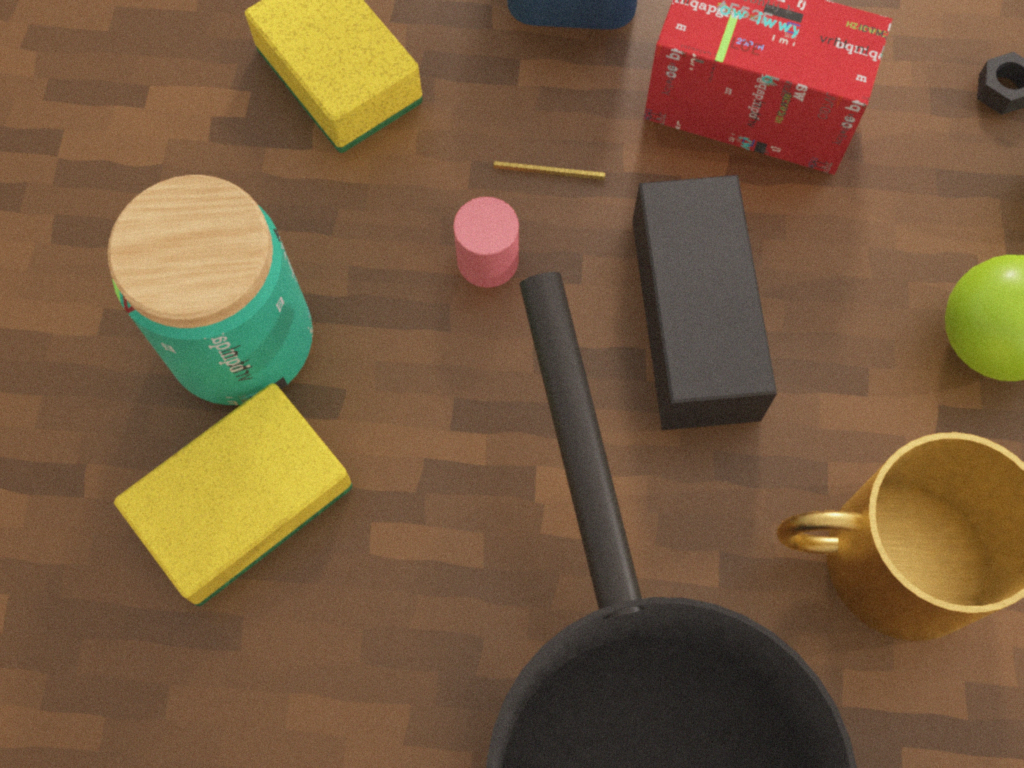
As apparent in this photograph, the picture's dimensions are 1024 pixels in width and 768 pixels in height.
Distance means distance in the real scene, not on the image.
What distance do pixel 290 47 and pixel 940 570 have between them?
49.5 cm

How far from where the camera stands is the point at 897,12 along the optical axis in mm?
817

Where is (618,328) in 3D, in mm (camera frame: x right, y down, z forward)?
(64, -33, 740)

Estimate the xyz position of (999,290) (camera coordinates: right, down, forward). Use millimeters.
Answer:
(269, -52, 678)

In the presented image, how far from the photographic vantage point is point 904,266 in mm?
753

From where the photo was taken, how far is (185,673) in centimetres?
67.1

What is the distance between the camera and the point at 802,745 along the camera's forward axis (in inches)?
25.03

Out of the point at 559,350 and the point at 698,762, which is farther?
the point at 698,762

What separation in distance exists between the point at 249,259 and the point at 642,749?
32.7cm

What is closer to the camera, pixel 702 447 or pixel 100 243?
pixel 702 447

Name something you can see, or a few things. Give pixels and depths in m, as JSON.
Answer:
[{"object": "jar", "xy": [210, 287], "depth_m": 0.612}, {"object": "block", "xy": [702, 303], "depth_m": 0.690}]

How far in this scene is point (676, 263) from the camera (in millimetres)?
699

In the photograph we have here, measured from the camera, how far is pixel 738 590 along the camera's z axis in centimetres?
68.5

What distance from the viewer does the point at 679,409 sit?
0.68 metres

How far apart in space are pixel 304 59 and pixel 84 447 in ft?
0.89

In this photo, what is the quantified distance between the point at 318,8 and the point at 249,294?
246 millimetres

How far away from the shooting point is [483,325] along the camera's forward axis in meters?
0.74

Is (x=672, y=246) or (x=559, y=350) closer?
(x=559, y=350)
